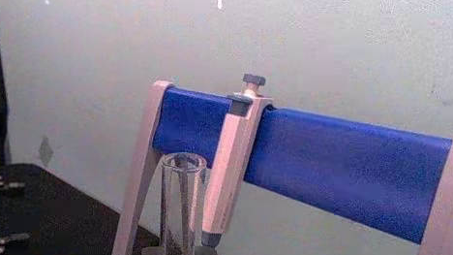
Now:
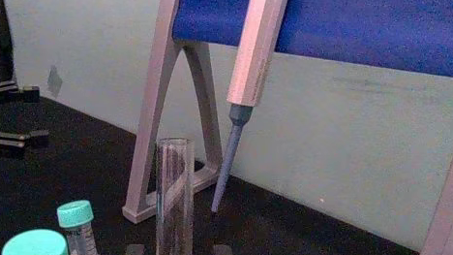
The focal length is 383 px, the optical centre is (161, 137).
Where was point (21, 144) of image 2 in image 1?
[1, 249]
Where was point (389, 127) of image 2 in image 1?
[356, 243]
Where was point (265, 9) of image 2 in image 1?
[233, 148]
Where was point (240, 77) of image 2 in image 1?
[210, 207]
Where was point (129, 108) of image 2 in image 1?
[115, 187]
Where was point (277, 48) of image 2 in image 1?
[245, 179]
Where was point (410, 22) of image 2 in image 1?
[361, 179]
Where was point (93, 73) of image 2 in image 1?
[82, 149]
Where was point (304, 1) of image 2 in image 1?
[270, 140]
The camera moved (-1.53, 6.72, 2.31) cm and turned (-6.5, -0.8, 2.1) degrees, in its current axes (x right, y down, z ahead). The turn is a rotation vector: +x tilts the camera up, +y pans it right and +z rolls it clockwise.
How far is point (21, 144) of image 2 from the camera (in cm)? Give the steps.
Same point in image 1: (1, 249)
Lens distortion: small
Corrected for the turn = (1, 249) rotated by (6.5, 0.8, -2.1) degrees = (15, 208)
Shift in y = 208 - 144 = 64 px
Pixels from centre = 208 - 137 = 71 px
Depth = (focal length · move down - pixels from centre · move ahead) / shift = (383 · 6.72 - 71 · 2.31) / 64 = (2573.76 - 164.01) / 64 = 2409.75 / 64 = 37.7 cm
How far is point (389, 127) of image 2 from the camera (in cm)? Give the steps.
Same point in image 1: (356, 243)
Lens distortion: small
Corrected for the turn = (356, 243) rotated by (6.5, 0.8, -2.1) degrees = (361, 191)
Shift in y = 191 - 127 = 64 px
Pixels from centre = 191 - 137 = 54 px
Depth = (focal length · move down - pixels from centre · move ahead) / shift = (383 · 6.72 - 54 · 2.31) / 64 = (2573.76 - 124.74) / 64 = 2449.02 / 64 = 38.3 cm
